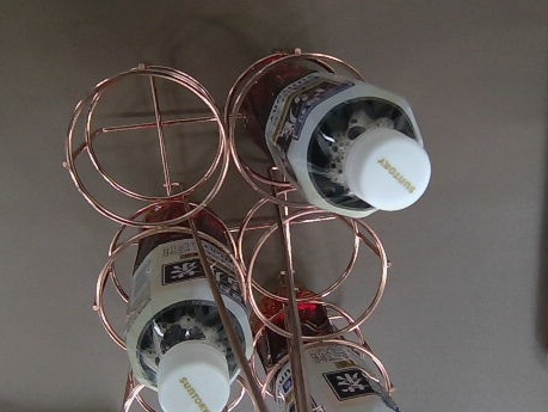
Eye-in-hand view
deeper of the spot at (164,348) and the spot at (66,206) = spot at (66,206)
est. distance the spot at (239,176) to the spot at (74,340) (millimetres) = 196
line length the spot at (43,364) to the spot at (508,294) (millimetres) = 400
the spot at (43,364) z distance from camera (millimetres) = 464
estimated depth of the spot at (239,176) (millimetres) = 435
